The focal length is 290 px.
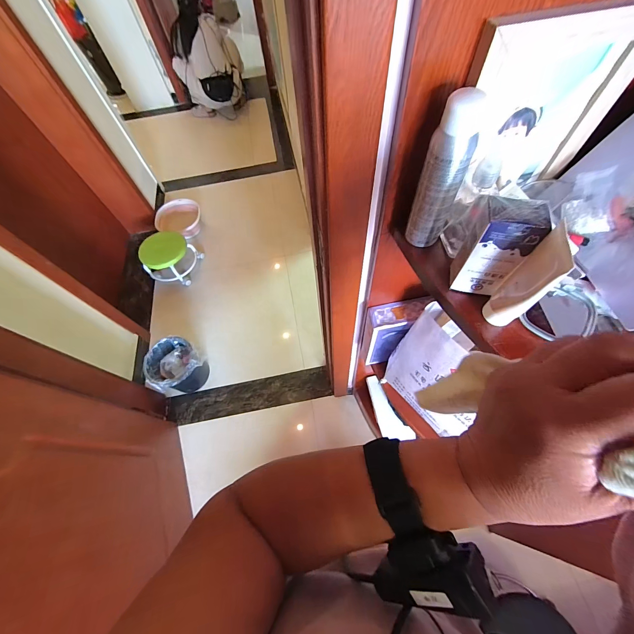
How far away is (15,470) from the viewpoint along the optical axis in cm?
58.8

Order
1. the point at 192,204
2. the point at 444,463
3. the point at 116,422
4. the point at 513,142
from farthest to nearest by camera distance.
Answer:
the point at 192,204, the point at 116,422, the point at 513,142, the point at 444,463

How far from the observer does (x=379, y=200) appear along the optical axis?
401mm

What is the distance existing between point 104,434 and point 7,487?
274 mm

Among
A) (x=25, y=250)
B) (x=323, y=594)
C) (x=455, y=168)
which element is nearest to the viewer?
(x=323, y=594)

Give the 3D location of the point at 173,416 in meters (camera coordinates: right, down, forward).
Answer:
(-0.654, 0.452, 1.314)

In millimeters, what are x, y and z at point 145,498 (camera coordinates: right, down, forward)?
(-526, 556, 884)

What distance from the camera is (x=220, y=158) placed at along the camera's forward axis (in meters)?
2.256

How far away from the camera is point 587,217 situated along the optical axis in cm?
32.5

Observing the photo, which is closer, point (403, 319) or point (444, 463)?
point (444, 463)

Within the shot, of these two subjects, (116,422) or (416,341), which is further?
(116,422)

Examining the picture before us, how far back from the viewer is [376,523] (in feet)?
0.649

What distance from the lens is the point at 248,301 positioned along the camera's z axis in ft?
5.446

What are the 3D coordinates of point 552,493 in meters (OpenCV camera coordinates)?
(0.118, 0.089, 0.145)

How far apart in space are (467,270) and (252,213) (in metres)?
1.841

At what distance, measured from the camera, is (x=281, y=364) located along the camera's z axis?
4.698 feet

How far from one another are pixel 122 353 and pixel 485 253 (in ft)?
4.856

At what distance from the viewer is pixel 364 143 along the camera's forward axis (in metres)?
0.310

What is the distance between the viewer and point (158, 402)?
131.9 centimetres

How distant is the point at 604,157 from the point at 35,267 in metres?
1.485

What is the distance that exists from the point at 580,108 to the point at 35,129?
78.85 inches

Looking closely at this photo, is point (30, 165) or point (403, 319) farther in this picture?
point (30, 165)

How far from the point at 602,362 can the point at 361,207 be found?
31.1 cm
